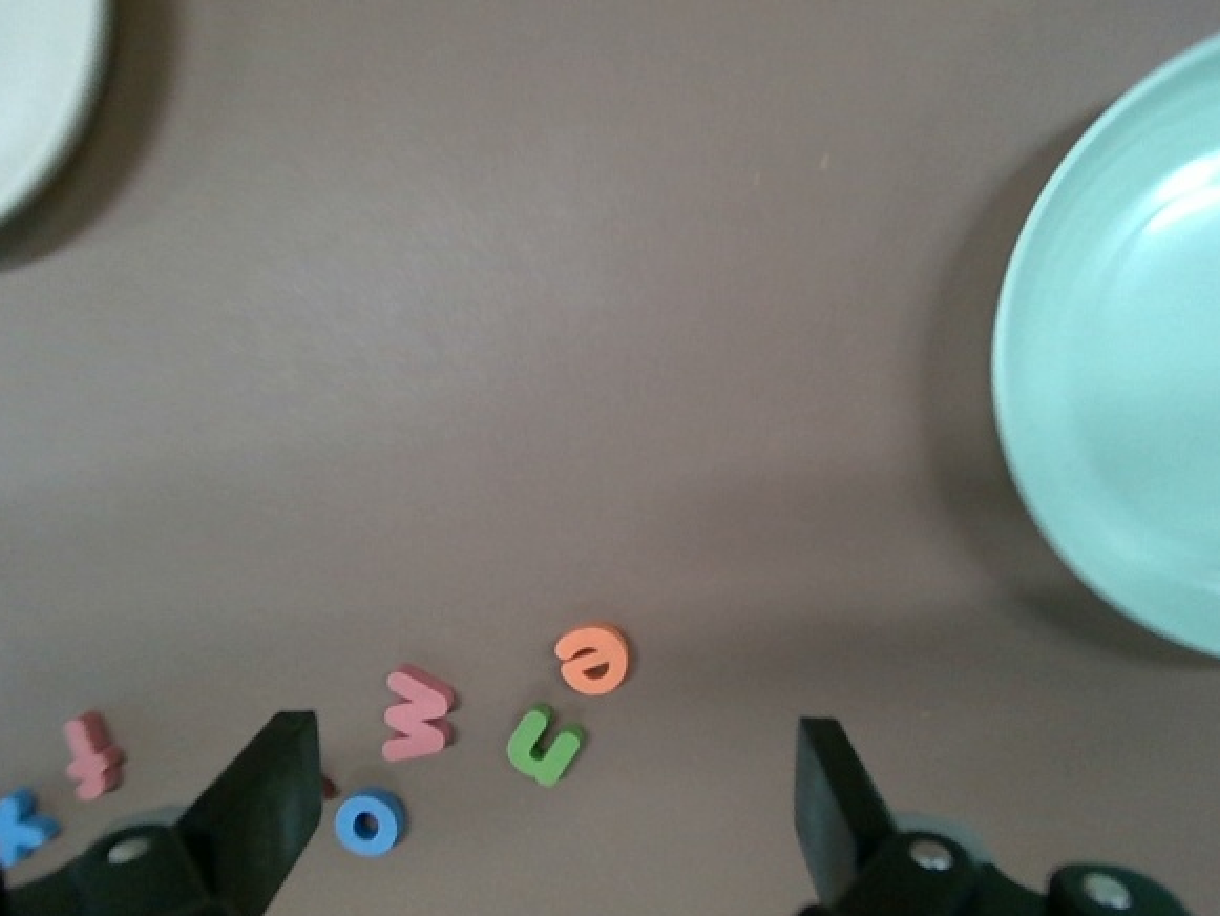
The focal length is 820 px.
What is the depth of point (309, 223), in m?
0.302
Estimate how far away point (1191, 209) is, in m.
0.263
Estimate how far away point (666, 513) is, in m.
0.297
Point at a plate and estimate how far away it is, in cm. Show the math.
Position in the image: (1139, 347)
Opposite edges: (1138, 85), (1138, 620)
Span in pixels = 620 - 85 = 535 px
True span ≈ 16.6 cm
Depth = focal length · true span / span in pixels = 820 · 16.6 / 535 = 25.4 cm
